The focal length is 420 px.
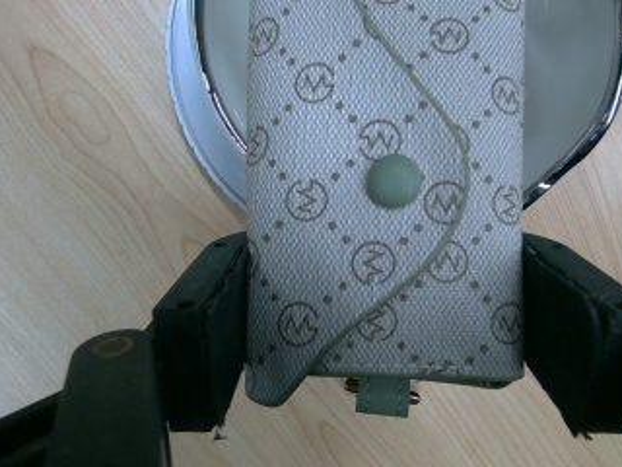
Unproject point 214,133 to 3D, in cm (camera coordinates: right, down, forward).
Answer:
(-4.1, -4.3, 18.4)

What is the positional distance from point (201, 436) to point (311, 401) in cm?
5.6

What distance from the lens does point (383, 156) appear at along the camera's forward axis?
7.6cm

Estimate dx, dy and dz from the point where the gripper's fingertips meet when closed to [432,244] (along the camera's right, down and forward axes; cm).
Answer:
(0.4, -0.7, -3.6)

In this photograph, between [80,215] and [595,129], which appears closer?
[595,129]

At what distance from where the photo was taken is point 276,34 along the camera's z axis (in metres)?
0.080

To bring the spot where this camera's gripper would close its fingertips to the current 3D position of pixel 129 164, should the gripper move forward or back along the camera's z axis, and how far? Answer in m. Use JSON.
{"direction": "forward", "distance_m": 0.080}

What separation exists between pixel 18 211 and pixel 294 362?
6.40 inches

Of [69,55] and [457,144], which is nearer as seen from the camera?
[457,144]

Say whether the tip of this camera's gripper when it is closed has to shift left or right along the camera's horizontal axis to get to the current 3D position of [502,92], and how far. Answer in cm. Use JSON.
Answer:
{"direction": "right", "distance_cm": 1.8}

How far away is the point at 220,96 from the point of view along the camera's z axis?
0.129 meters

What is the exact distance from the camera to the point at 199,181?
197 mm

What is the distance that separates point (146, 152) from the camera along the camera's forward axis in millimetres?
192

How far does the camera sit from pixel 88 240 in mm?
191

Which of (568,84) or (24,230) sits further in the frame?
(24,230)

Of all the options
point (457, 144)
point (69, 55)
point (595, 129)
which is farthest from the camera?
point (69, 55)

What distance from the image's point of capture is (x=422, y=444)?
23.2 centimetres

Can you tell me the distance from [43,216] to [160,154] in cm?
5.4

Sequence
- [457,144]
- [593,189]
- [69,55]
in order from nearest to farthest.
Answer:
[457,144] < [69,55] < [593,189]

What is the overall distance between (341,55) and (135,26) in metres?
0.147

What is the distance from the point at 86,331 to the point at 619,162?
304 millimetres

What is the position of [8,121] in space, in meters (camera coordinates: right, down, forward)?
(-0.123, -0.046, 0.181)

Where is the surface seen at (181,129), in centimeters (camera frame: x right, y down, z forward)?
(-5.7, -4.6, 19.3)

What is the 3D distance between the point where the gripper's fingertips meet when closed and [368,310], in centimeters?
3.6

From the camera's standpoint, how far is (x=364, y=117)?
76mm

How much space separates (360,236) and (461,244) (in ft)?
0.061

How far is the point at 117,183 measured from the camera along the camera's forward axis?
191mm
